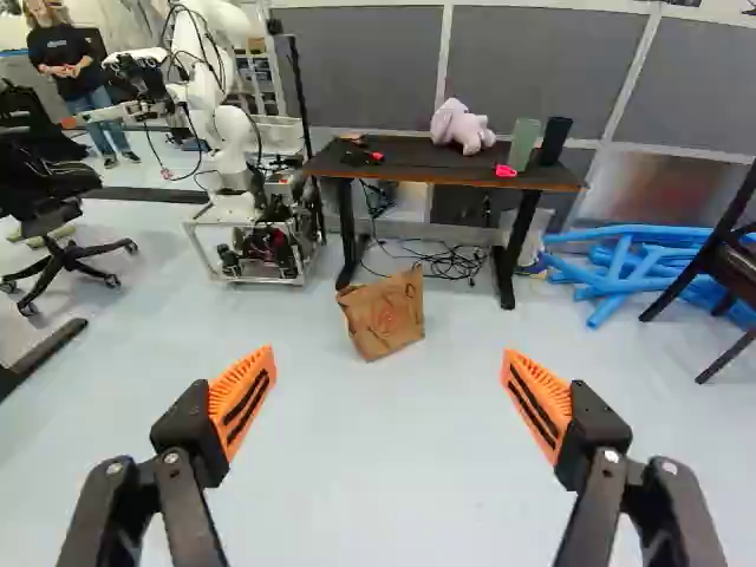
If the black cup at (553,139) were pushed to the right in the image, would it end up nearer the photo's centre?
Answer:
no
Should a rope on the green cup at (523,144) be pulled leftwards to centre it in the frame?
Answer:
yes
